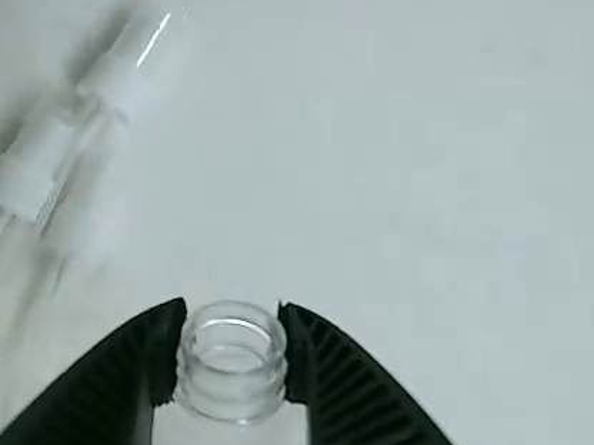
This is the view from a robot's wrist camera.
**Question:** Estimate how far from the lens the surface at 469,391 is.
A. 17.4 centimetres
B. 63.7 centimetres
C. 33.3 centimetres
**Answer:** C.

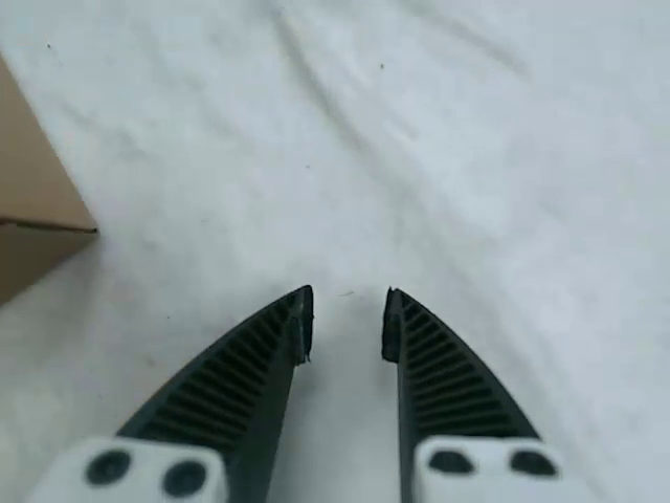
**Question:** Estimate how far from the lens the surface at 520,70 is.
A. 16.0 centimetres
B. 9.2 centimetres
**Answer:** A.

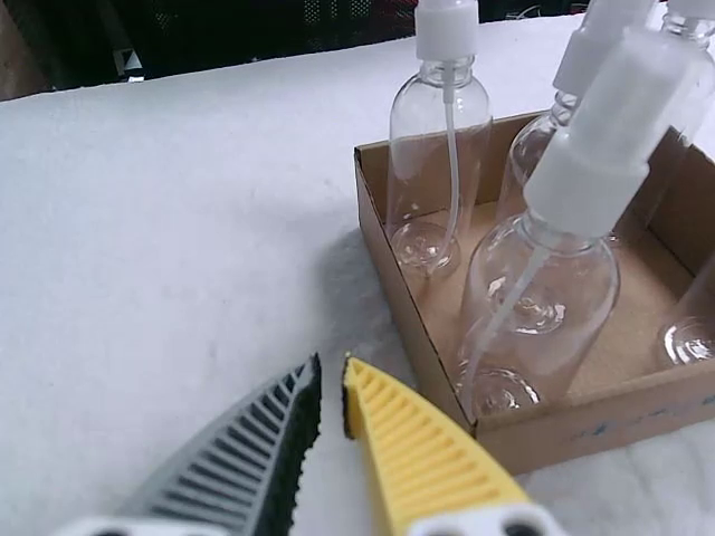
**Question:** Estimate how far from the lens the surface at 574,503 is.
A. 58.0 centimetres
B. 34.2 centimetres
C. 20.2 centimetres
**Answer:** C.

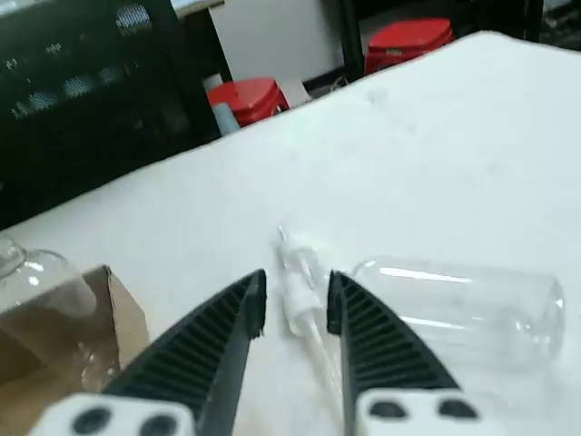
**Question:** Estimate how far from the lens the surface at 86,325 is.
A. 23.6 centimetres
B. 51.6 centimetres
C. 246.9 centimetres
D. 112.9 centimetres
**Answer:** A.

